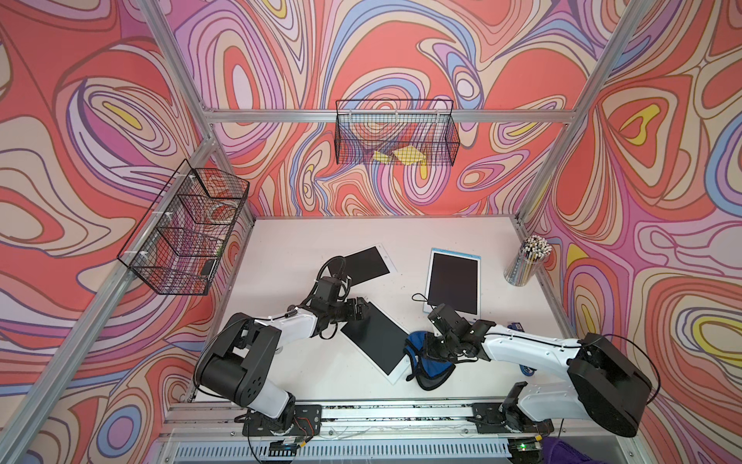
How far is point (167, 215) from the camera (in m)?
0.719
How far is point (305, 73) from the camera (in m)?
0.838
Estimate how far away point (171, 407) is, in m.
0.775
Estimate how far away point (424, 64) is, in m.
0.826
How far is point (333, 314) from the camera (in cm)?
78.1
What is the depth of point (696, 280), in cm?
58.3
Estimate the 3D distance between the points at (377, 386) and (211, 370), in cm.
51.6
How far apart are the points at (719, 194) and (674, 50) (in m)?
0.347
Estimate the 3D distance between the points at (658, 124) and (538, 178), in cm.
46.9
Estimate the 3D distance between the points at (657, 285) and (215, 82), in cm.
129.5
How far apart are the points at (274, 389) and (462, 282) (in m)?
0.711
